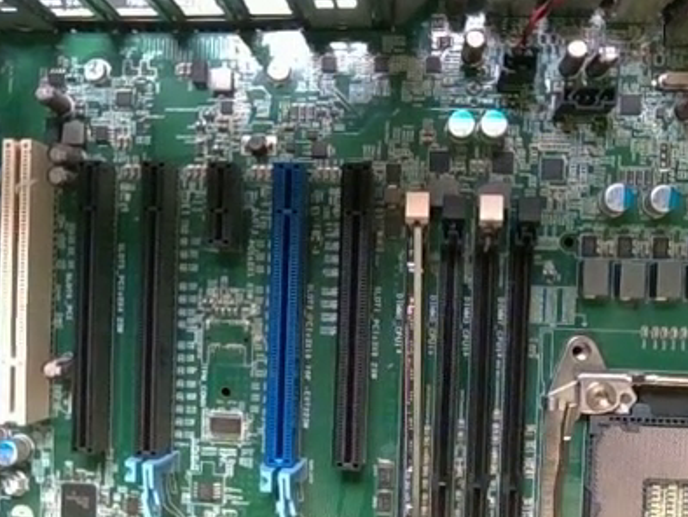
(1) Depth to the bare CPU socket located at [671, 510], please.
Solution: 19 cm
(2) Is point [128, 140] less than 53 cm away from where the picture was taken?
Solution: yes
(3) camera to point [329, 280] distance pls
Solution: 21 cm
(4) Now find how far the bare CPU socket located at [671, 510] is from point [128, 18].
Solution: 22 cm
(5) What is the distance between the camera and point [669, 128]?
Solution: 20 cm
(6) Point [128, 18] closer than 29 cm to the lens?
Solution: yes
